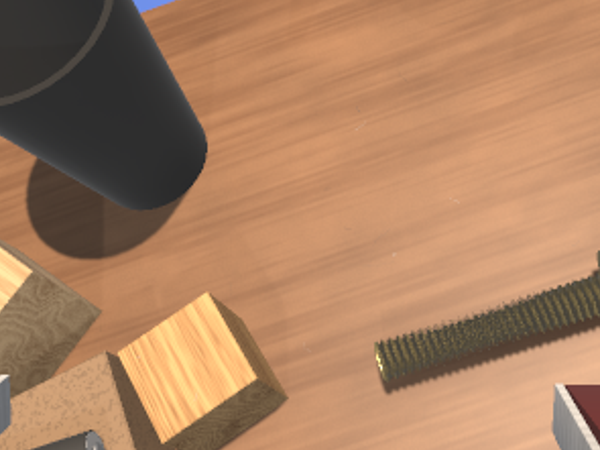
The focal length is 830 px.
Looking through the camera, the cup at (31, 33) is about thirty-four centimetres away.
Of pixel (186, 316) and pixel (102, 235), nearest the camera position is pixel (186, 316).
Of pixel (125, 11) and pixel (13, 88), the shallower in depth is pixel (125, 11).
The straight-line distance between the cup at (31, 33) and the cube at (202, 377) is sixteen centimetres.
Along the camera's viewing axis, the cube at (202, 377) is thirty centimetres out.
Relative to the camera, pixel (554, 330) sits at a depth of thirty-one centimetres.
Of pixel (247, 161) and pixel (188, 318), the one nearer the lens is pixel (188, 318).
